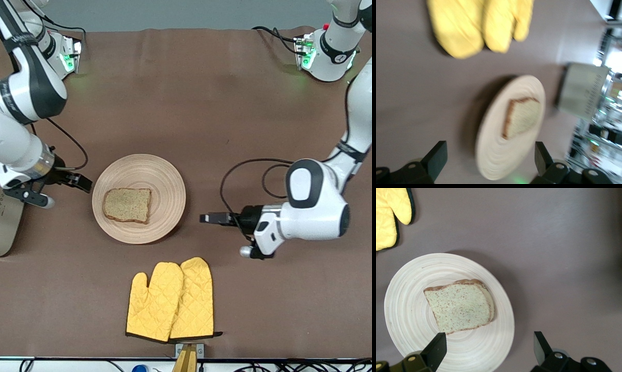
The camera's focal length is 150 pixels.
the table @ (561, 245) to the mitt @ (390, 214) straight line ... 0.376 m.
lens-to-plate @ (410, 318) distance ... 0.355 m.
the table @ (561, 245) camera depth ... 0.299 m.
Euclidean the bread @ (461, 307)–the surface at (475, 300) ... 0.039 m.
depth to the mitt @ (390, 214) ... 0.327 m.
